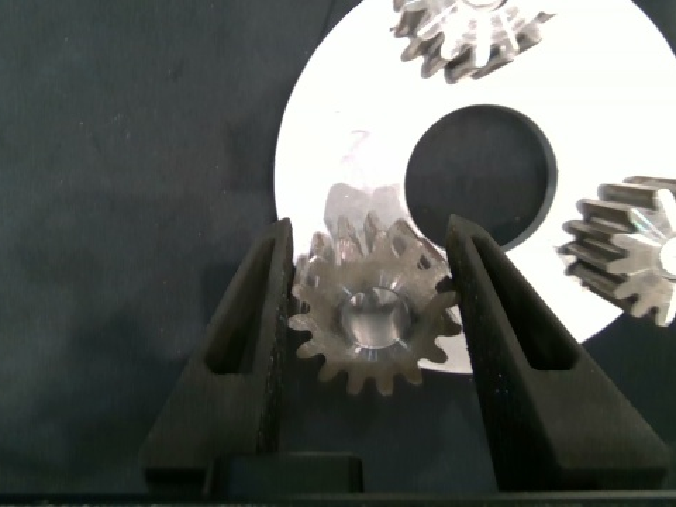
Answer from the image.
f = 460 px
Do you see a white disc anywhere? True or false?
true

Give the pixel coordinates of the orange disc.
no orange disc visible

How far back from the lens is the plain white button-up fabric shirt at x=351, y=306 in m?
no plain white button-up fabric shirt visible

